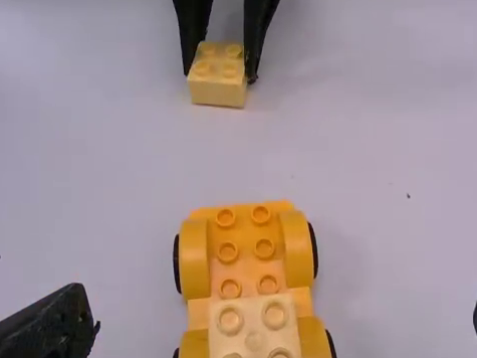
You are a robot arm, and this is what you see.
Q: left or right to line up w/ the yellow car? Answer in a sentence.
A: To bring the tool in line with the yellow car, nudge it left.
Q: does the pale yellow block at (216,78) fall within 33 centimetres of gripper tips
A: yes
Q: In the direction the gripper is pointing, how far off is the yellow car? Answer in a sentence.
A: Along where the gripper points, the separation between its tips and the yellow car is 6.3 centimetres.
